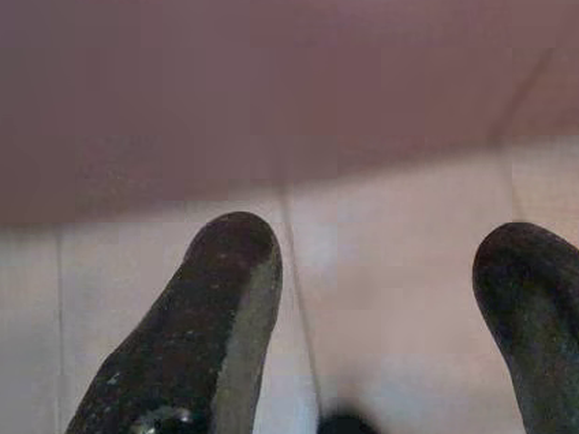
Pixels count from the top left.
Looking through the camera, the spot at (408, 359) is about 62.8 cm away.
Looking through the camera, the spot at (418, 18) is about 39.0 cm away.
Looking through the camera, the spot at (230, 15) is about 35.8 cm away.
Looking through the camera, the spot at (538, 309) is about 7.7 cm away.
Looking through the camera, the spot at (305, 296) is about 66.2 cm away.
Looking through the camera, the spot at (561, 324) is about 6.9 cm away.
